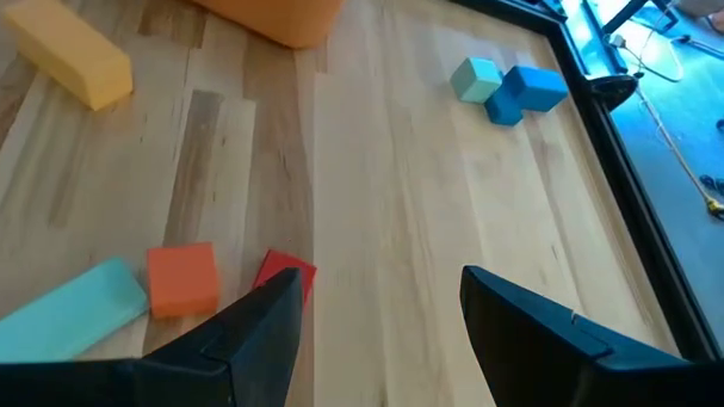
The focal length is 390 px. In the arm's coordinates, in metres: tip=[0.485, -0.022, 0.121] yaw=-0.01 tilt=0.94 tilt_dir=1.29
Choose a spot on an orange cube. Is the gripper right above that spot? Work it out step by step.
Orange cube: at (184, 277)
Spot straight below the gripper: (289, 360)
Gap right in the image ≈ -0.060 m
Gap up in the image ≈ 0.028 m
Image right, in the arm's axes = (cos(yaw), sin(yaw)) = (cos(-0.01), sin(-0.01)) = (1.000, -0.010)
Image up, in the arm's axes = (-sin(yaw), cos(yaw)) = (0.010, 1.000)
Move = gap right * image right + gap up * image up = -0.060 * (1.000, -0.010) + 0.028 * (0.010, 1.000) = (-0.060, 0.029) m
Goal = tip + move = (0.485, -0.022) + (-0.060, 0.029) = (0.425, 0.007) m
Length of the move = sqrt((-0.060)^2 + 0.029^2) = 0.067 m
Lined up (within 0.02 m)? 0.067 >= 0.02, so no
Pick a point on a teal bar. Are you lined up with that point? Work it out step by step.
Teal bar: at (62, 313)
Spot straight below the gripper: (289, 360)
Gap right in the image ≈ -0.108 m
Gap up in the image ≈ 0.010 m
Image right, in the arm's axes = (cos(yaw), sin(yaw)) = (cos(-0.01), sin(-0.01)) = (1.000, -0.010)
Image up, in the arm's axes = (-sin(yaw), cos(yaw)) = (0.010, 1.000)
Move = gap right * image right + gap up * image up = -0.108 * (1.000, -0.010) + 0.010 * (0.010, 1.000) = (-0.108, 0.011) m
Goal = tip + move = (0.485, -0.022) + (-0.108, 0.011) = (0.377, -0.011) m
Length of the move = sqrt((-0.108)^2 + 0.011^2) = 0.109 m
Lined up (within 0.02 m)? 0.109 >= 0.02, so no
